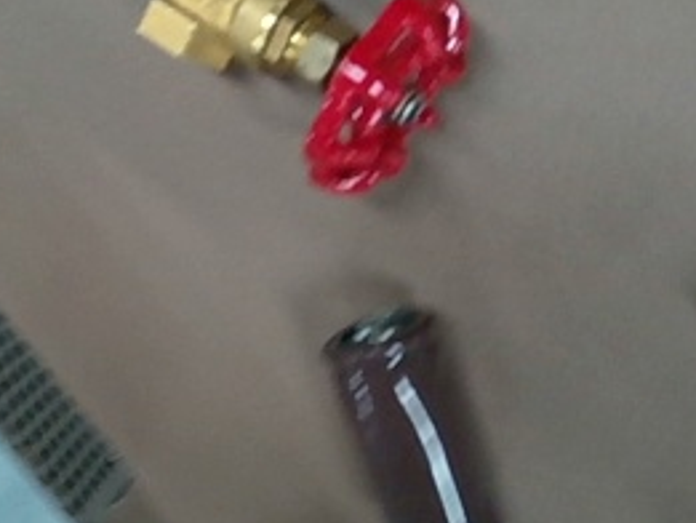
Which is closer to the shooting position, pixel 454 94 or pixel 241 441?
pixel 454 94

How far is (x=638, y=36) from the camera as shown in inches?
9.86

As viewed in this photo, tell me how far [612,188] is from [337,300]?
76mm

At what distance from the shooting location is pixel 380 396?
10.38 inches

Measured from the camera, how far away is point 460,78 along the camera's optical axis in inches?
9.67

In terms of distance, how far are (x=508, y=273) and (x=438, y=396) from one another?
0.036m

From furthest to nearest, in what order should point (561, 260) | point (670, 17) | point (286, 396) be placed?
point (286, 396) > point (561, 260) > point (670, 17)

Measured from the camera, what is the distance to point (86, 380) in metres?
0.297

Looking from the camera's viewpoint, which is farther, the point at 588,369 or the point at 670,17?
the point at 588,369

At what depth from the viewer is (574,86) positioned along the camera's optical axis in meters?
0.256

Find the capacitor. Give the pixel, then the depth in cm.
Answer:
(417,438), 26.5 cm

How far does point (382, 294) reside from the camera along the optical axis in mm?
278

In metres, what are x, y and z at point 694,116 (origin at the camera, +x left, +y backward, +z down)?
(-0.083, -0.254, -0.035)

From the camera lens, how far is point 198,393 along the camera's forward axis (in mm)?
293

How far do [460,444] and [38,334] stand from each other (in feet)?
0.406

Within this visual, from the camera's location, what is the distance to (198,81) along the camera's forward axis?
0.268m

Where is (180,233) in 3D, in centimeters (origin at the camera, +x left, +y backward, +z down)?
(4.6, -28.0, -0.8)
